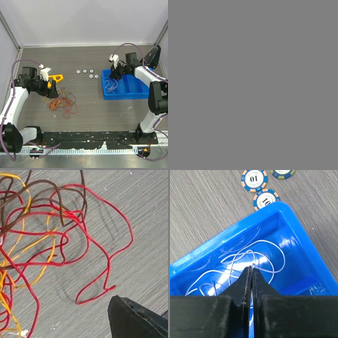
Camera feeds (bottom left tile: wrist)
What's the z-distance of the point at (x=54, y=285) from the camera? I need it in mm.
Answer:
about 300 mm
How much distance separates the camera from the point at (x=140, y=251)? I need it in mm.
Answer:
about 348 mm
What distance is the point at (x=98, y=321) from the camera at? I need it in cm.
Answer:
about 33.6 cm
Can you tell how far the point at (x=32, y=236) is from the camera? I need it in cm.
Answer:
about 27.9 cm
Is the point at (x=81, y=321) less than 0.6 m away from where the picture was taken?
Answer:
yes
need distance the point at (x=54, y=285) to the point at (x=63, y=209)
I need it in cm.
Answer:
about 7.8 cm
